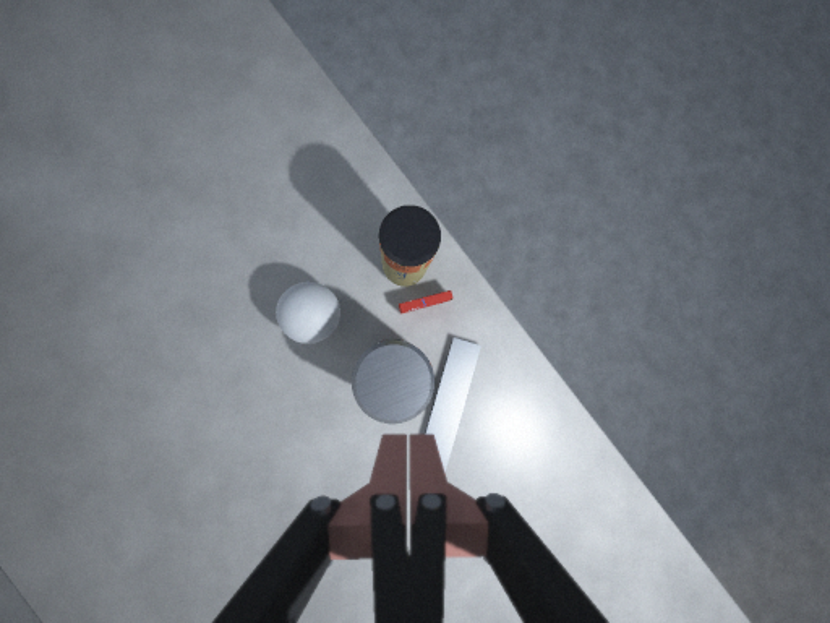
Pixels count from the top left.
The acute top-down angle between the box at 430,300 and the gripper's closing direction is 15 deg.
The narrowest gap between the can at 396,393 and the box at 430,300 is 3.0 cm.
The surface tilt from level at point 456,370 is 0 deg.
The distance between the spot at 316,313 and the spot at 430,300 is 12.5 cm.
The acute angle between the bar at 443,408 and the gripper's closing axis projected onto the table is 73 deg.
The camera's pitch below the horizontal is 85 deg.
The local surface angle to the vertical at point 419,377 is 90 deg.
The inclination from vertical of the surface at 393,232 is 89 deg.
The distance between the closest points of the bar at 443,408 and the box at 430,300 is 4.3 cm.
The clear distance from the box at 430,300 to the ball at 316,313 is 6.5 cm.
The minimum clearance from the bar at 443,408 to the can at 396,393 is 2.0 cm.
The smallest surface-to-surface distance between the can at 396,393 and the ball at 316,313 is 4.2 cm.
